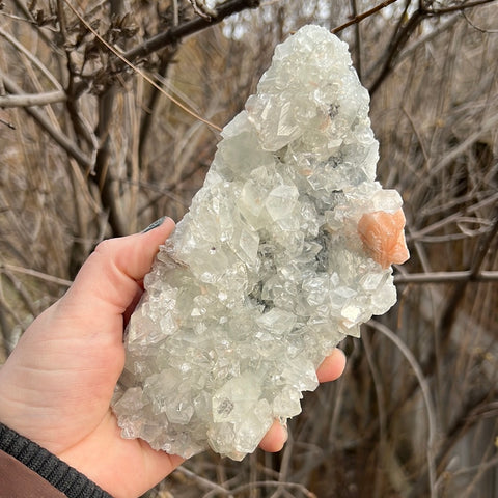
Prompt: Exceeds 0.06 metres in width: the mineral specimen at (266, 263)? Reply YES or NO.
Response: YES.

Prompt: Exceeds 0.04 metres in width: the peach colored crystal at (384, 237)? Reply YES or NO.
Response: NO.

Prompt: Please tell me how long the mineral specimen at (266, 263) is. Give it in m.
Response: 0.187 metres.

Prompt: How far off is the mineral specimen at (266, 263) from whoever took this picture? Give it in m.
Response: 0.343 metres.

